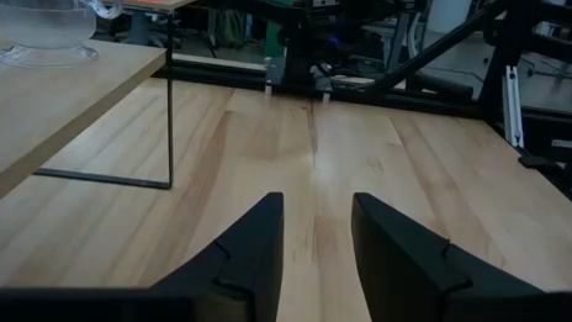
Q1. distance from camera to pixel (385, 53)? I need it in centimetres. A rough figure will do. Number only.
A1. 255

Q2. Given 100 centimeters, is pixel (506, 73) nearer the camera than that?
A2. yes

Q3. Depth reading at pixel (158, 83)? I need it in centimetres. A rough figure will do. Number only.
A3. 71

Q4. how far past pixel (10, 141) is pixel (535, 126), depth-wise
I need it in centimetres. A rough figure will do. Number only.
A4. 56

